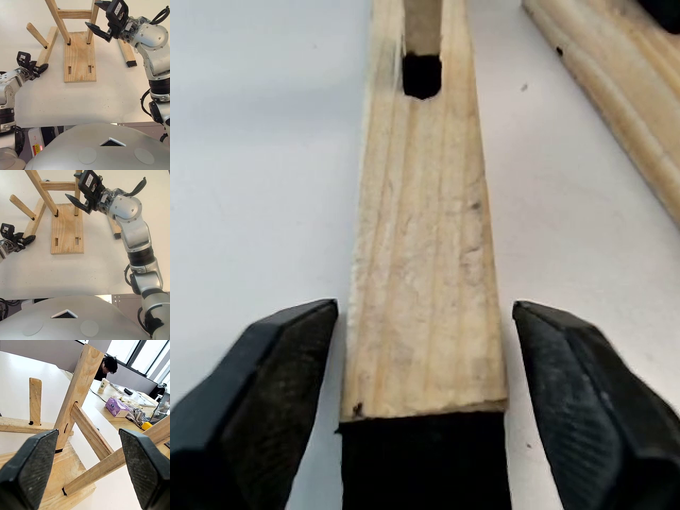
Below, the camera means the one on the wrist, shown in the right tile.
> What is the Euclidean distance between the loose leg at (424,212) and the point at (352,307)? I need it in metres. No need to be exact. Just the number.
0.04
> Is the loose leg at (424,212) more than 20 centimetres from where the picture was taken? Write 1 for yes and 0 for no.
0
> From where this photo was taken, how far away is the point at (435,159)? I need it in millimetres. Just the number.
103
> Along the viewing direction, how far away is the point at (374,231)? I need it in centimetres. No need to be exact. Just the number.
10
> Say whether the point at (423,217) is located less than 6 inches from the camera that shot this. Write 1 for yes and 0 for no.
1
